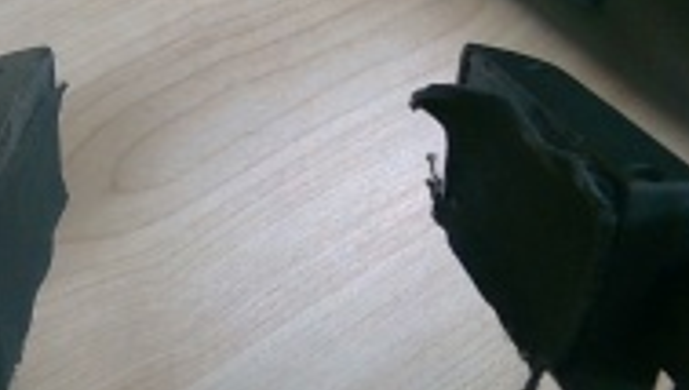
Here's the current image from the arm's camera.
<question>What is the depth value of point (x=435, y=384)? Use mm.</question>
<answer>around 203 millimeters</answer>
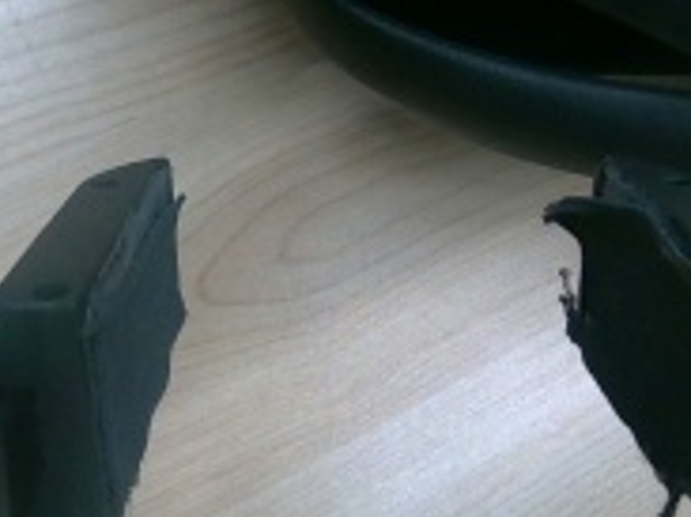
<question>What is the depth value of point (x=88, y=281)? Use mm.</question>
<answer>around 80 millimeters</answer>
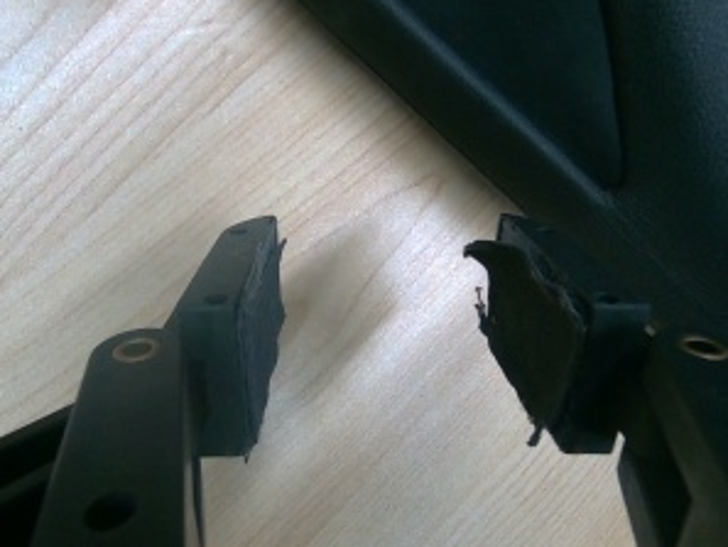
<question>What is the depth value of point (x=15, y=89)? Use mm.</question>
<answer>around 112 millimeters</answer>
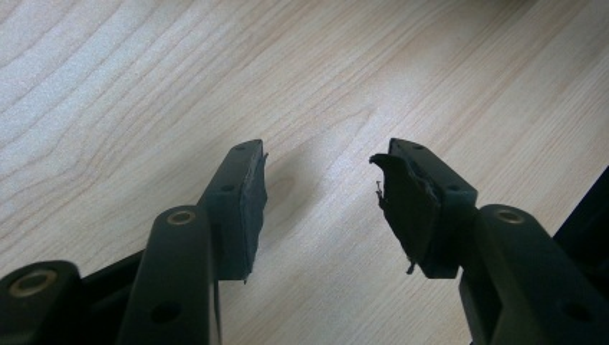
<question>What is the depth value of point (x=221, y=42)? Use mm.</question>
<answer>around 127 millimeters</answer>
